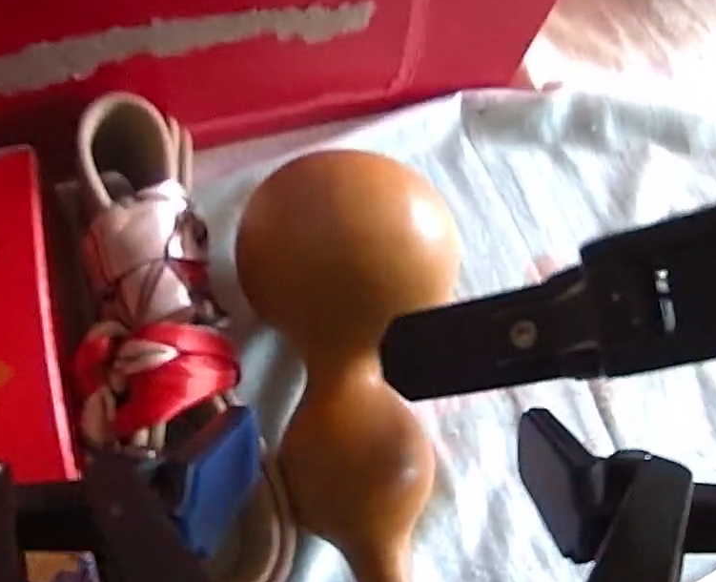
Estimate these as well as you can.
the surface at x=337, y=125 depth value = 9 in
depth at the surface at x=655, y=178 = 10 in
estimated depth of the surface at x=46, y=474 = 6 in
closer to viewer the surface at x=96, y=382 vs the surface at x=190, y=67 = the surface at x=96, y=382
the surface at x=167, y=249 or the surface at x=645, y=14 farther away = the surface at x=645, y=14
